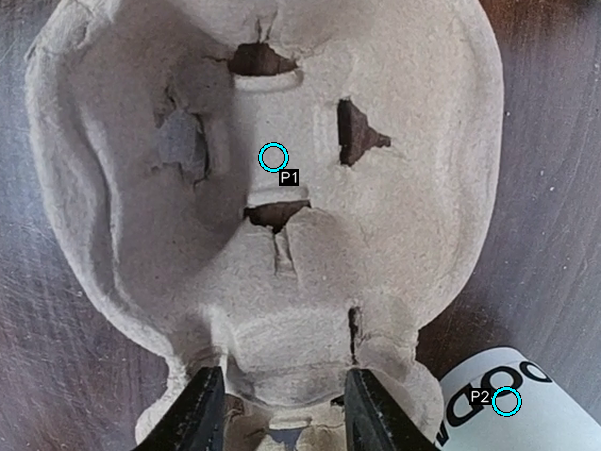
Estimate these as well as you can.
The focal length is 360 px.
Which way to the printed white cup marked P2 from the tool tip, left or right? right
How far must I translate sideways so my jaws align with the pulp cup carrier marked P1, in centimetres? left 0.3 cm
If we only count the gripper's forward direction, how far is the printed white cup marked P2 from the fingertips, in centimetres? approx. 0.5 cm
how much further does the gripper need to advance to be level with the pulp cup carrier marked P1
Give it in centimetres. approx. 4.6 cm
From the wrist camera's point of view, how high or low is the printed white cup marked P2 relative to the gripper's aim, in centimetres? down 3.4 cm
